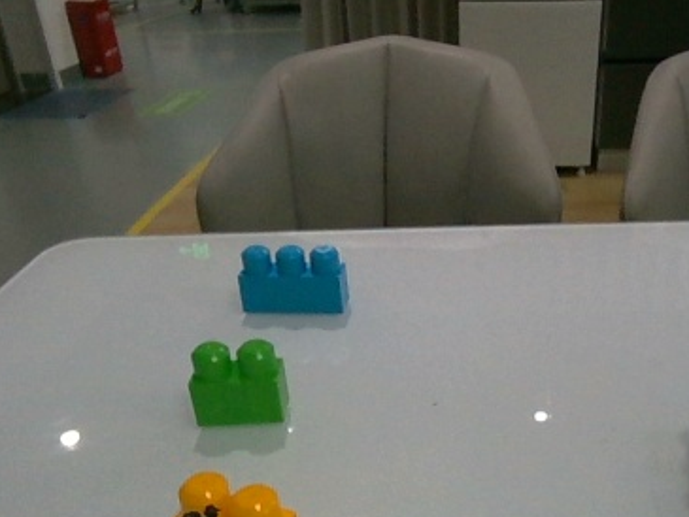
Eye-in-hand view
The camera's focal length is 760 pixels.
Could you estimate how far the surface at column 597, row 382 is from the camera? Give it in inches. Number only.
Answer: 22.3
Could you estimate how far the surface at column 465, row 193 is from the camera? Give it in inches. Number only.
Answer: 39.1
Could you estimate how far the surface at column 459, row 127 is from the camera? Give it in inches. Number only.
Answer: 38.6
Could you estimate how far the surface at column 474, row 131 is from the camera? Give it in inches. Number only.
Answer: 38.3
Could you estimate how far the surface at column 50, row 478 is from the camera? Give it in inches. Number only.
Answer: 20.6
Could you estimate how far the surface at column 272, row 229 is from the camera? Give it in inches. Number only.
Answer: 41.6
